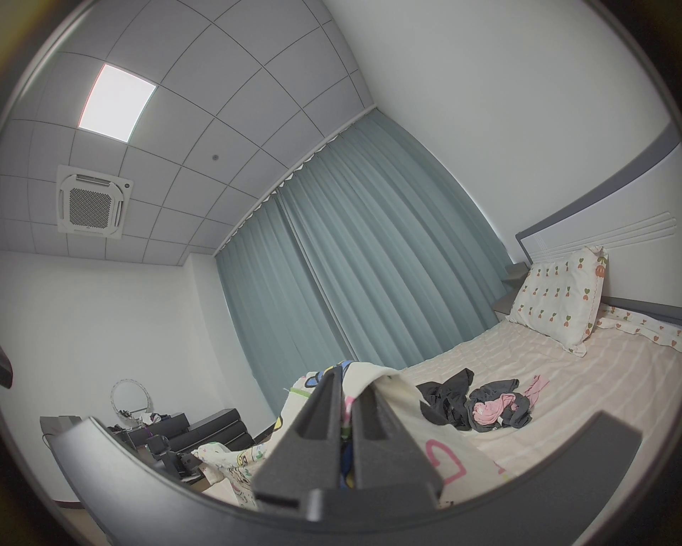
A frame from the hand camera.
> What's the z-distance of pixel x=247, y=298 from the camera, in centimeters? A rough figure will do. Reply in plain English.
From the viewpoint of this photo, pixel x=247, y=298 is 241 cm away.
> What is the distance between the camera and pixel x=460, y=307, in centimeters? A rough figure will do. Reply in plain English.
From the lens, pixel x=460, y=307 is about 138 cm away.
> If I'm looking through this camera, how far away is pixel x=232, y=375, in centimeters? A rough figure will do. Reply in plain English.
Pixel x=232, y=375 is at a depth of 206 cm.
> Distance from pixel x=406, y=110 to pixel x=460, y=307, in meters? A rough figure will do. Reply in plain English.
Straight-line distance, pixel x=460, y=307 to pixel x=406, y=110: 1.81 m.
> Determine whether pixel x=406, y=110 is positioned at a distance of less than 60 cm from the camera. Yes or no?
No
